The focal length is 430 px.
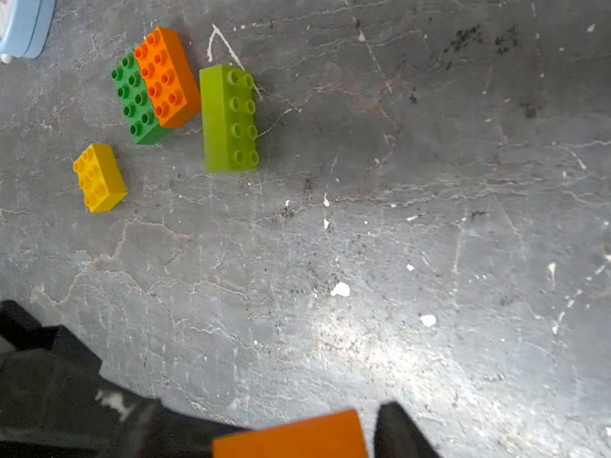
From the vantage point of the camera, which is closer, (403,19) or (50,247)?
(403,19)

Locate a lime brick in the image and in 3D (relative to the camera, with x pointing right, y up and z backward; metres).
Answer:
[230, 120], at (-0.049, 0.065, -0.262)

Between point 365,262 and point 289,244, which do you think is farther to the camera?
point 289,244

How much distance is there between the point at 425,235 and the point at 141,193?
0.773 feet

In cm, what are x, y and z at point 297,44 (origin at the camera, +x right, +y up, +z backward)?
(-0.6, 11.1, -26.2)

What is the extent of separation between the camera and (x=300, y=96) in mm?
265

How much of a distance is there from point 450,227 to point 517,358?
0.217 ft

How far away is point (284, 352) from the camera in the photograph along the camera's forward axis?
29.5 cm

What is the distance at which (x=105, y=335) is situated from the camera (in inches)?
15.58

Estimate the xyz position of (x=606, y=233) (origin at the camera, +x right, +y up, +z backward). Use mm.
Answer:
(132, 0, -199)

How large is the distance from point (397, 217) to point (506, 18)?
0.354 feet

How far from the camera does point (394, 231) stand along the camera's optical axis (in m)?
0.247

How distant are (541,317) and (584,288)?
23 millimetres

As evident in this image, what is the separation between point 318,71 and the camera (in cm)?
25.7

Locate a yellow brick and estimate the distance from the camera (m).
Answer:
(100, 177), 0.346 m

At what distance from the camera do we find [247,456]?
3.45 inches

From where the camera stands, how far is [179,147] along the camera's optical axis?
1.062 ft

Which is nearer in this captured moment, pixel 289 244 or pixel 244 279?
pixel 289 244

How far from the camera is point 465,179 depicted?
225 mm
